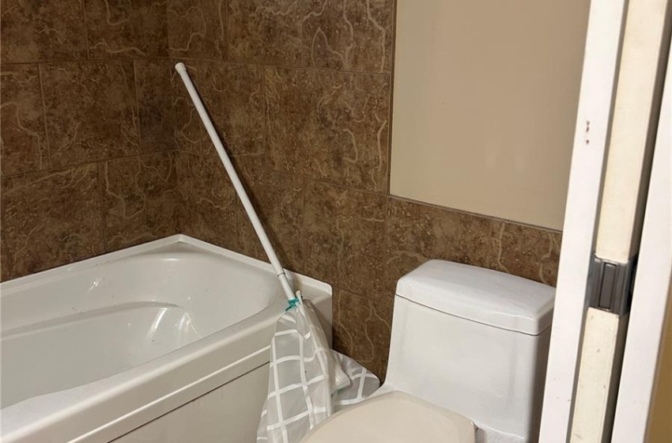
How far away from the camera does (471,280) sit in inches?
59.0

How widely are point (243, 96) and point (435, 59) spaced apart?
74 centimetres

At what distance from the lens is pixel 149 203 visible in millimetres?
2365

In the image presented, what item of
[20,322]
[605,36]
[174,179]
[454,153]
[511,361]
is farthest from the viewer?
[174,179]

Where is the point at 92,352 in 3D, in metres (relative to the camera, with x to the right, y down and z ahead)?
(-0.82, 0.44, 2.09)

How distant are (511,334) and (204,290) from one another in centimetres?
126

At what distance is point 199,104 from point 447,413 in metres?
1.35

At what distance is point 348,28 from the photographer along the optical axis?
5.70 ft

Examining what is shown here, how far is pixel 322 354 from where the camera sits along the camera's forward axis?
1756 mm

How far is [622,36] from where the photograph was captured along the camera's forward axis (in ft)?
1.81

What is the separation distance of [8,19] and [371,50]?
110cm

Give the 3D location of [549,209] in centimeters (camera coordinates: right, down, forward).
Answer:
(51, -3, 149)

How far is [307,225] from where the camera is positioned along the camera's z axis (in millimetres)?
2018

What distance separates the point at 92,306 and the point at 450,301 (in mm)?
1339

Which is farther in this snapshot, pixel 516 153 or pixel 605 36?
pixel 516 153

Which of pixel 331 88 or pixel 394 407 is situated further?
pixel 331 88

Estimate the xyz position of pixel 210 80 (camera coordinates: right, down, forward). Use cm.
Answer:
(-44, -49, 218)

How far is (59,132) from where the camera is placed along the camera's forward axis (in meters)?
2.05

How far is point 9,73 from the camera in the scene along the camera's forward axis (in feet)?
6.23

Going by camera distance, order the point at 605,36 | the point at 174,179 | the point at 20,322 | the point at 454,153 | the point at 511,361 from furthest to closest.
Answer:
1. the point at 174,179
2. the point at 20,322
3. the point at 454,153
4. the point at 511,361
5. the point at 605,36

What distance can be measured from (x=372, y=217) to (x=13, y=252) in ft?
3.87

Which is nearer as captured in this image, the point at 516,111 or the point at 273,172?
the point at 516,111

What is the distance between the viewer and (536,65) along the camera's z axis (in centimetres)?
143
